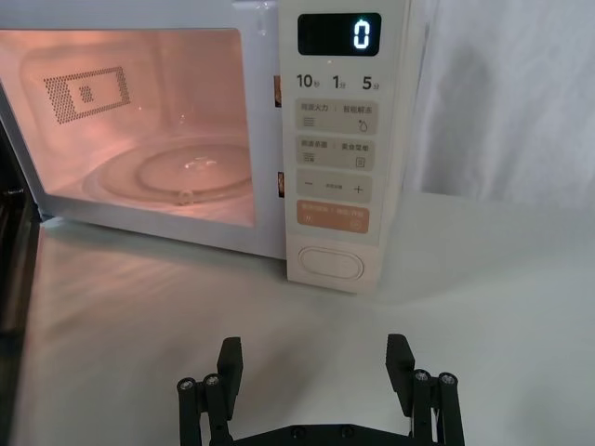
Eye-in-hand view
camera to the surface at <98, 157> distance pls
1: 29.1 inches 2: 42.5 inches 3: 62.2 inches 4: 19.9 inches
4
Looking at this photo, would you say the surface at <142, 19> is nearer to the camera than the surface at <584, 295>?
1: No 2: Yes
2
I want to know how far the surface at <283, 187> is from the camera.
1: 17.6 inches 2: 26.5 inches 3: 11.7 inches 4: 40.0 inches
3
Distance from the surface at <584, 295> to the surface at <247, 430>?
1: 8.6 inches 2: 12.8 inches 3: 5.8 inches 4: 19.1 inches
2
